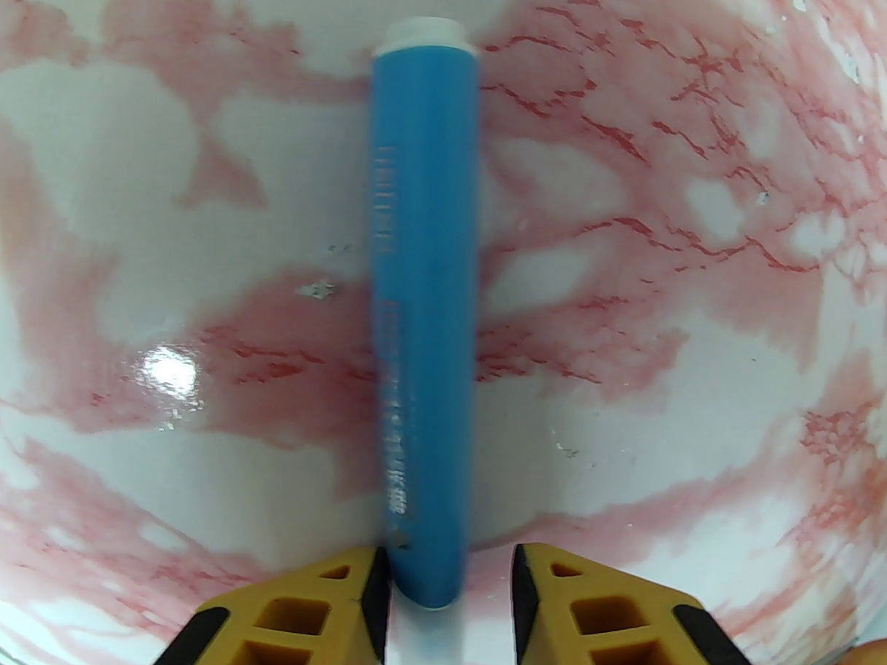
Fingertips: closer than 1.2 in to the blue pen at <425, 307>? No
